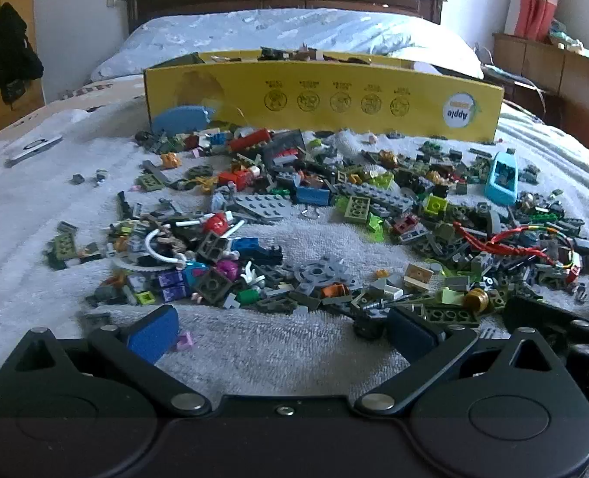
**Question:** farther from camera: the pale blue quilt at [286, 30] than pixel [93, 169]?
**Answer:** yes

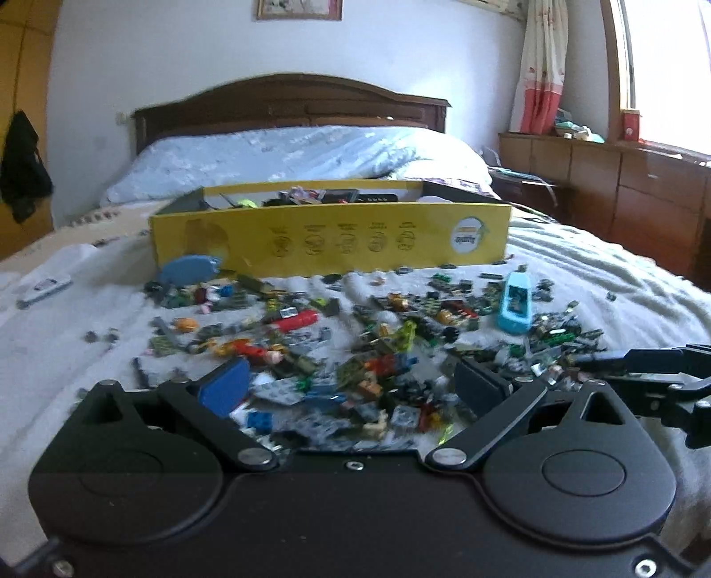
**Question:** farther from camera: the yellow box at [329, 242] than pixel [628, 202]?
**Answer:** no

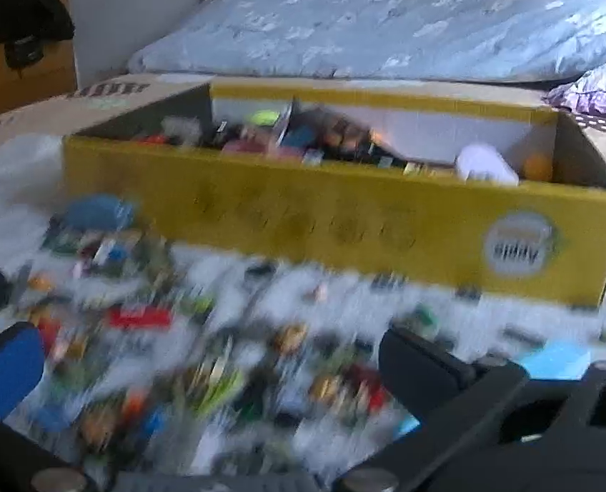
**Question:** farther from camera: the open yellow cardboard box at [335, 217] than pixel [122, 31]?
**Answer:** no

